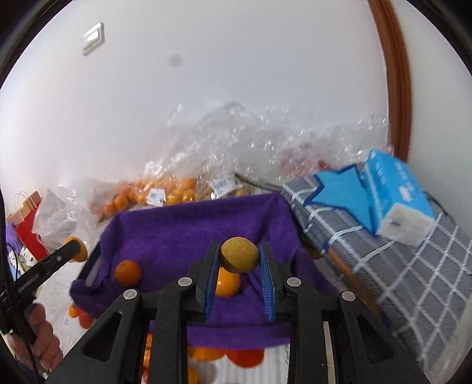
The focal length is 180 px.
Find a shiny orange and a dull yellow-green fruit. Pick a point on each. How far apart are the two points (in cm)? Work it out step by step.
Shiny orange: at (228, 284), depth ~ 17.6 cm
Dull yellow-green fruit: at (238, 253), depth ~ 10.4 cm
Offset across the image ~ 5.7 cm
Depth offset = 17.6 - 10.4 = 7.2 cm
Total distance = sqrt(offset across the image**2 + depth offset**2) = sqrt(5.7**2 + 7.2**2) = 9.2 cm
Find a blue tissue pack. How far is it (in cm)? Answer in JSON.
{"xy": [394, 180], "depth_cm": 17.4}
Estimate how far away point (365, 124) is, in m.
0.363
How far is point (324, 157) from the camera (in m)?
0.354
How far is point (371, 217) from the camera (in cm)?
20.5
